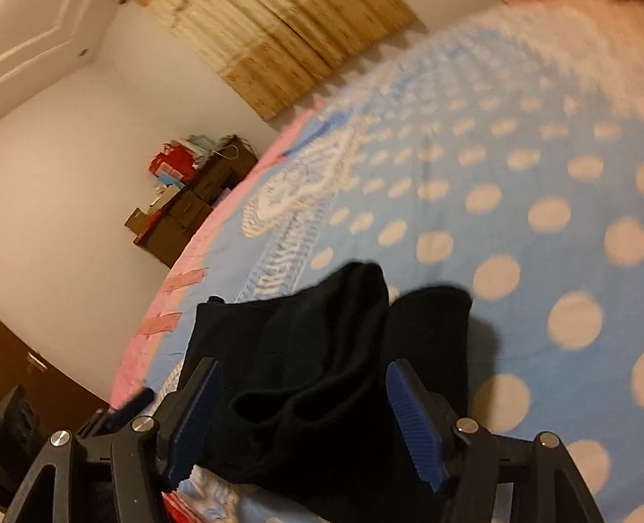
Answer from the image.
**Question:** How much distance lies between the surface at <201, 147> and the surface at <342, 41>, point to point?
**Answer:** 1.57m

**Question:** Along the viewing direction, how far away is the surface at <480, 54>?
**Answer:** 0.42m

**Question:** Which lies at the greater depth: the surface at <201, 147> or the surface at <342, 41>?
**Answer:** the surface at <201, 147>

**Question:** closest to cam between the surface at <518, 185> and the surface at <126, 65>?
**Answer:** the surface at <518, 185>

**Question:** Estimate how far from the lens the surface at <93, 85> is.
**Answer:** 2.01m

**Question:** Between the surface at <126, 65> and the surface at <93, 85>, what's the distance?
**Answer:** 0.38m

**Question:** What's the depth of the surface at <448, 226> in this frame?
**Answer:** 0.20m

